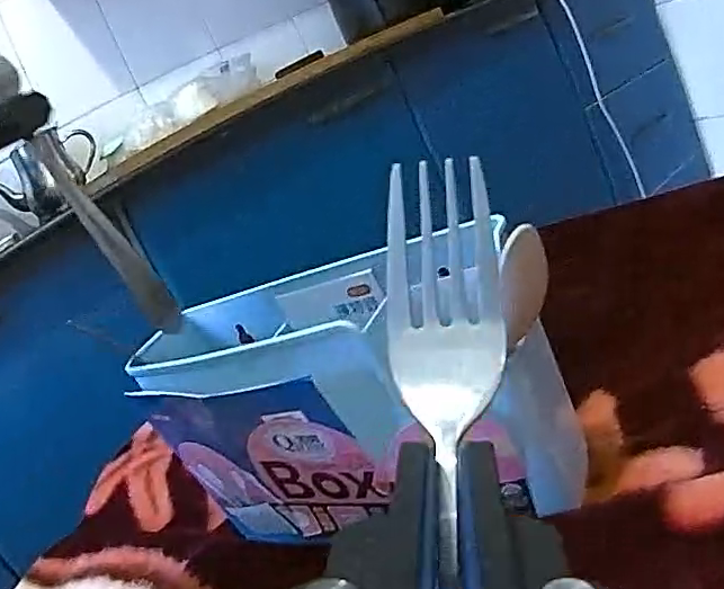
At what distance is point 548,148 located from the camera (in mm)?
1201

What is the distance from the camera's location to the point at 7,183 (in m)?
1.148

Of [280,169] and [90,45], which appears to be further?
[90,45]

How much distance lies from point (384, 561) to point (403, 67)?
3.332ft

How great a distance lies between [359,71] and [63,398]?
612 mm

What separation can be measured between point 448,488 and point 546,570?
36 mm

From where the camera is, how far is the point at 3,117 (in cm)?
26.1

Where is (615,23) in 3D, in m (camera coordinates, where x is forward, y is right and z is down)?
(1.292, 0.517, -0.569)

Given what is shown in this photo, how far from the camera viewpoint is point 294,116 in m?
0.936

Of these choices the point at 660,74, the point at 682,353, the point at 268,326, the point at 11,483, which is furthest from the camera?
the point at 660,74

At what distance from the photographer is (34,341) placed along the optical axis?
76.9cm

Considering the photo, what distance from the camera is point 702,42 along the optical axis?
4.394ft

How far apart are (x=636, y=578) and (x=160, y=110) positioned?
1.123 metres

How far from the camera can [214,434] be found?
289mm

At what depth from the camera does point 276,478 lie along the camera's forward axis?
0.956 feet

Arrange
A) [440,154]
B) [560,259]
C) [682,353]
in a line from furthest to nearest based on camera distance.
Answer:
[440,154] > [560,259] > [682,353]

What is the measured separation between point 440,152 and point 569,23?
42.6 cm

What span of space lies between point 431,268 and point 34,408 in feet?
2.466

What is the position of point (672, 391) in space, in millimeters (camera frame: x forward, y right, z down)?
(295, 143, 46)

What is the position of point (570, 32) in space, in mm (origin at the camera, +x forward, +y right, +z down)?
(1217, 391, -506)

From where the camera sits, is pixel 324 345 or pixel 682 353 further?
pixel 682 353

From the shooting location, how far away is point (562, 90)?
1.214m

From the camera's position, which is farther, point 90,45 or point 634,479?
point 90,45
